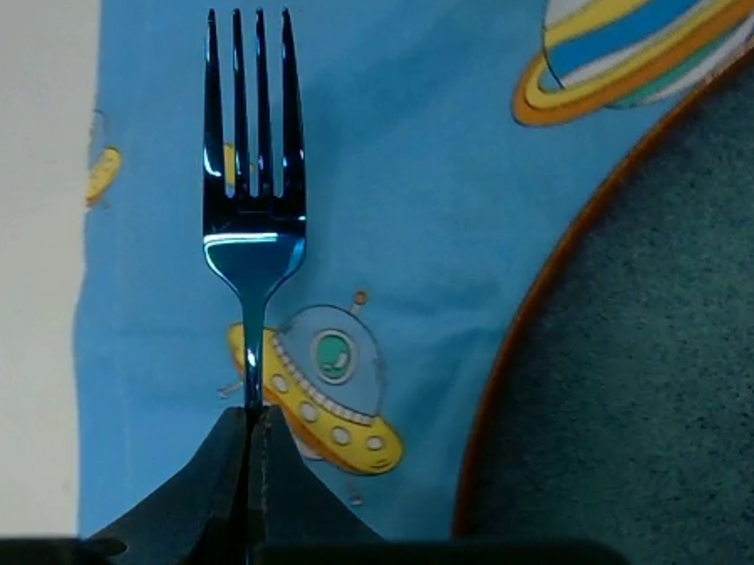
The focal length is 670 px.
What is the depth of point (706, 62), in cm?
11.8
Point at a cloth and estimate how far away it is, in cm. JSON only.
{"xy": [486, 69], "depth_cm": 14.6}
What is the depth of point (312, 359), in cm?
17.2
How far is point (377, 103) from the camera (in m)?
0.163
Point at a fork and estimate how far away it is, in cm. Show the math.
Location: (252, 230)
Edges: (203, 213), (305, 213)
Span in pixels = 305 - 203 = 102 px
Real span ≈ 2.3 cm
Distance from the camera = focal length * real span / span in pixels = 670 * 2.3 / 102 = 15.1 cm
